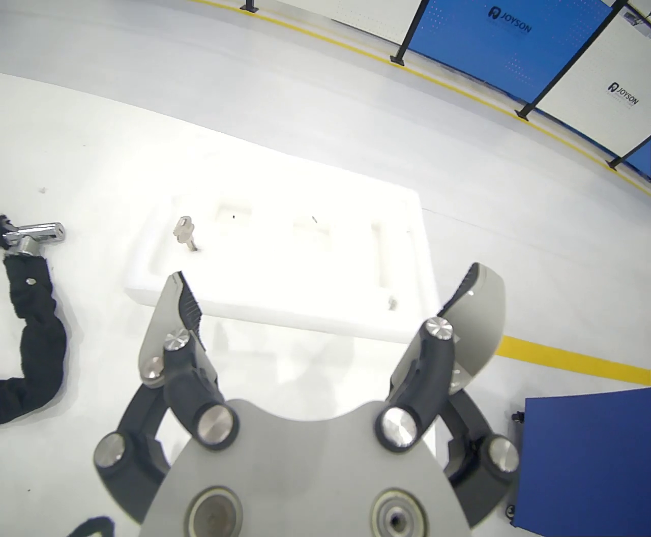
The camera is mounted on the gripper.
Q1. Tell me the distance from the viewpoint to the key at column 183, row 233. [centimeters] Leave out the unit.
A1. 19.9

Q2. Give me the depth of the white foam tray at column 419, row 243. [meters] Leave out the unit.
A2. 0.274

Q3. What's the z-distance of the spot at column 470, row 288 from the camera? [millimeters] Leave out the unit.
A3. 91

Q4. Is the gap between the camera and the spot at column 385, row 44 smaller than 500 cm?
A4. yes

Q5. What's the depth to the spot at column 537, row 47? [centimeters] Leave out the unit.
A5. 184.0

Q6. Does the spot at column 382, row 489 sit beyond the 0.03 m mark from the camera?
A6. yes

